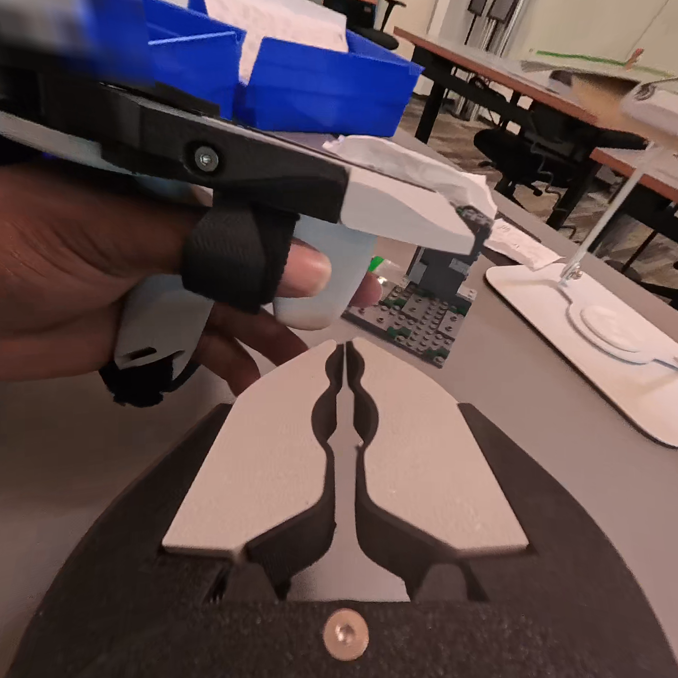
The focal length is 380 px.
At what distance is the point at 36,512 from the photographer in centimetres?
15.1

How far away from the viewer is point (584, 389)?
0.30 metres

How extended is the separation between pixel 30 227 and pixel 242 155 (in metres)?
0.06

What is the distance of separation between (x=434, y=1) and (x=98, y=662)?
19.666ft

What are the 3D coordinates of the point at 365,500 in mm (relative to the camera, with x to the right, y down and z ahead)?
(5, 31, 69)

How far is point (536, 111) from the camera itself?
157.6cm

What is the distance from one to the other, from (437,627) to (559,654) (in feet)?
0.05

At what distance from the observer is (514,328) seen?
1.105 feet

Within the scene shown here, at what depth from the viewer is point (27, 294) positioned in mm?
109

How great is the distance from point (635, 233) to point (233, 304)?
3.97 metres

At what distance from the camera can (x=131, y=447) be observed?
0.587 ft

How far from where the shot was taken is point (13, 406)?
0.595 ft

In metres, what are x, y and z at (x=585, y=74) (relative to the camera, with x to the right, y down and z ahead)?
(0.197, -0.207, 0.317)

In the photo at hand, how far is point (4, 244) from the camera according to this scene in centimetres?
10.4

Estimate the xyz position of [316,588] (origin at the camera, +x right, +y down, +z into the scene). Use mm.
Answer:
(-9, 106, 152)

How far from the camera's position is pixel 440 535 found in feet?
0.20
